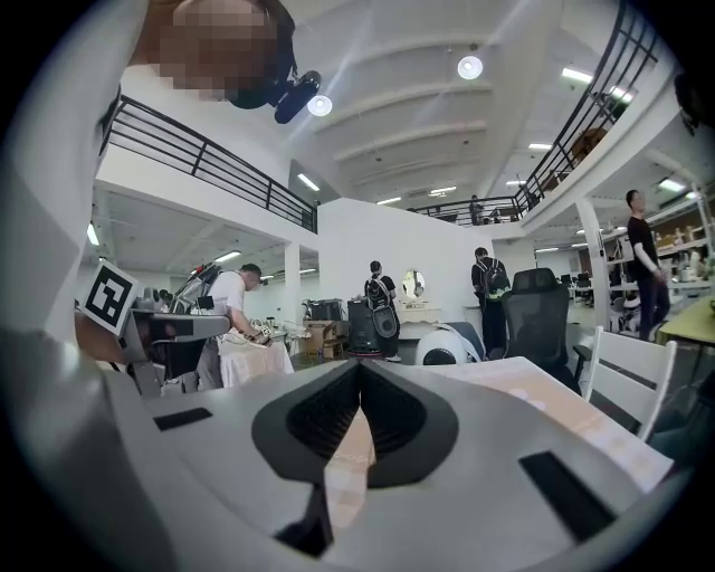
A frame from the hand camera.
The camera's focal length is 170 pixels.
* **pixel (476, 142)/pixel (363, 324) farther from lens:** pixel (476, 142)
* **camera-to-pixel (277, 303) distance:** 7.37 meters
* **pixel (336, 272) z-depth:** 4.06 meters
